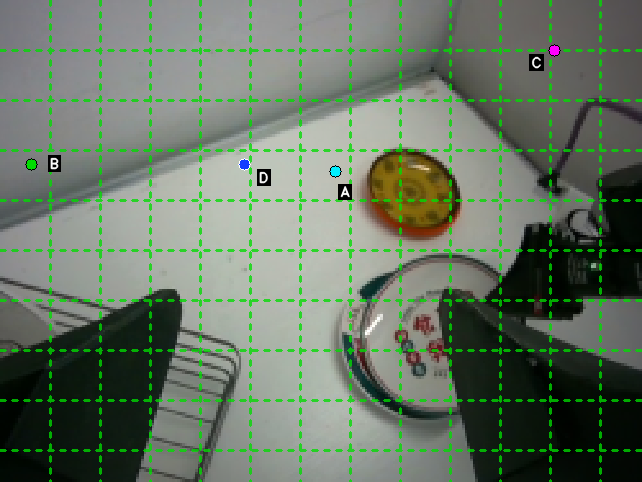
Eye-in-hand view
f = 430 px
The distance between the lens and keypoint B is 59 centimeters.
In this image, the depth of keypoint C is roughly 71 centimeters.
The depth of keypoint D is 69 centimeters.
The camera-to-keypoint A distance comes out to 70 centimeters.
